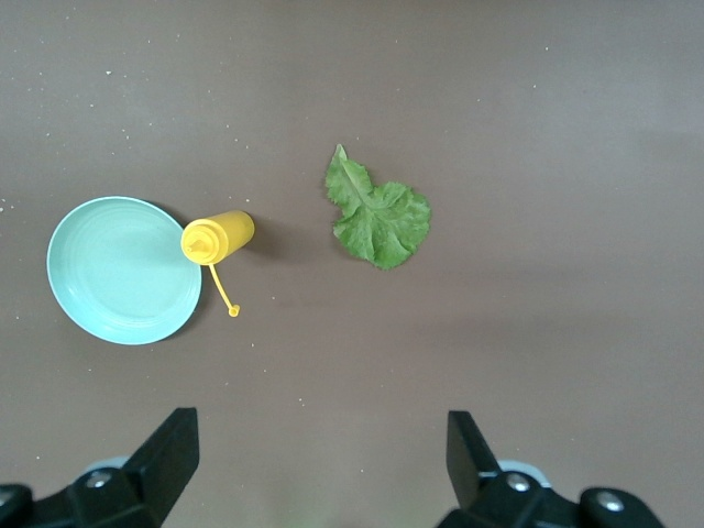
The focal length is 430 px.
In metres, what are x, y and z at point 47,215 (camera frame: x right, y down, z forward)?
(-0.406, -0.067, 0.557)

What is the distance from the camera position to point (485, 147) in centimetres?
55.1

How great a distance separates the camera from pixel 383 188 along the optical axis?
54.7cm

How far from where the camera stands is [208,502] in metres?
0.66

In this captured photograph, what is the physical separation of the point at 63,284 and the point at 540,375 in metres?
0.67

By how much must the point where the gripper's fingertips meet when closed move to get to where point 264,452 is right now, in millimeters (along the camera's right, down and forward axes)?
(-126, 222, 476)

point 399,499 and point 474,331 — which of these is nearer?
point 474,331

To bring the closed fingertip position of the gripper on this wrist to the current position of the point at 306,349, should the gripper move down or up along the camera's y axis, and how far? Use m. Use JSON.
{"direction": "down", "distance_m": 0.058}

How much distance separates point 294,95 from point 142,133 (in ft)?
0.66

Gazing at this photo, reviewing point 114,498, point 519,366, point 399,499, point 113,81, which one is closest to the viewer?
point 114,498

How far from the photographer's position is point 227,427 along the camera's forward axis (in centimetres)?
63.0

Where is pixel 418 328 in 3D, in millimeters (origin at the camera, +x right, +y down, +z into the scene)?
(90, 88, 601)

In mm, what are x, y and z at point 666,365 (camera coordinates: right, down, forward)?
(458, 147, 620)

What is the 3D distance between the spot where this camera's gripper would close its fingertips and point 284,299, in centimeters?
43.4

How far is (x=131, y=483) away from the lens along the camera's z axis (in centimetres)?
11.1

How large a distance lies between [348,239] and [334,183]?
0.244 feet

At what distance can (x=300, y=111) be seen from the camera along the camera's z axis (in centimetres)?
53.7

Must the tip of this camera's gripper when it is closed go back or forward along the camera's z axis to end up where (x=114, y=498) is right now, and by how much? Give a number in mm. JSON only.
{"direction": "back", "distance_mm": 65}

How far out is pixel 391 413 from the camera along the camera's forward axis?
62.8 cm

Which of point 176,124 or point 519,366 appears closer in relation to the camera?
point 176,124

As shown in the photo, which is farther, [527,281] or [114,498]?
[527,281]

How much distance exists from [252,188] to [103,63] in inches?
9.16

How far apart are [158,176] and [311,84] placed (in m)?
0.23

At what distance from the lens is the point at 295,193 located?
55.8 centimetres

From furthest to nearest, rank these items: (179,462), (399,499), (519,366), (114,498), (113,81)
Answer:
1. (399,499)
2. (519,366)
3. (113,81)
4. (179,462)
5. (114,498)

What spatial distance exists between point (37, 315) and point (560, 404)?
2.498 ft

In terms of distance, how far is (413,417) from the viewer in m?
0.63
